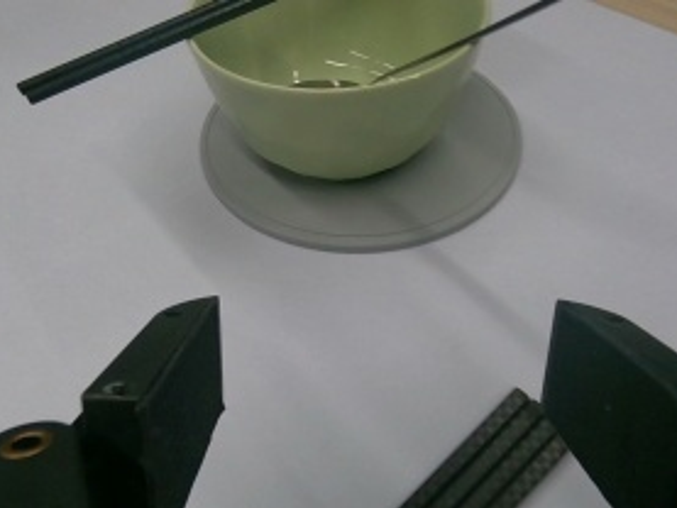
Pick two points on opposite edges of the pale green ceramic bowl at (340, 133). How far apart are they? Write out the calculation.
Real span ≈ 9.4 cm
Edge pixels: (211, 90), (458, 90)
Span in the image = 458 - 211 = 247 px
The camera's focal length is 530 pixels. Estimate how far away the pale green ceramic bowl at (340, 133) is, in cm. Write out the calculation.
Depth = focal length × real span / span in the image = 530 × 9.4 / 247 = 20.2 cm
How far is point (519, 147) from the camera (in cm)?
25.8
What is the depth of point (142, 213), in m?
0.245
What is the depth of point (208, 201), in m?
0.249
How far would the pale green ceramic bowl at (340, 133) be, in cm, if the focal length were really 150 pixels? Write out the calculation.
Depth = focal length × real span / span in the image = 150 × 9.4 / 247 = 5.7 cm
